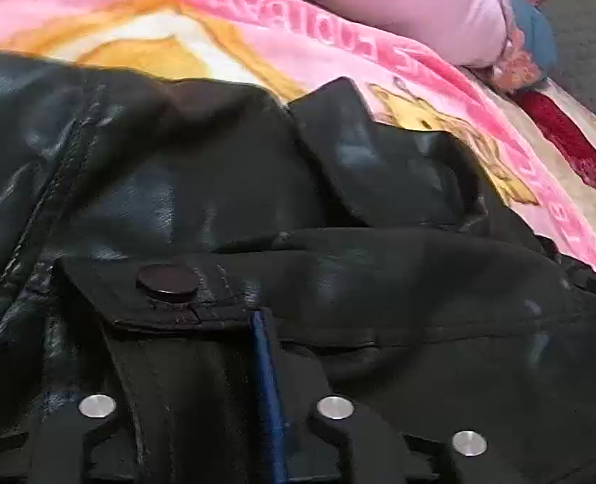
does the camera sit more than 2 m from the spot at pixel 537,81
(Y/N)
N

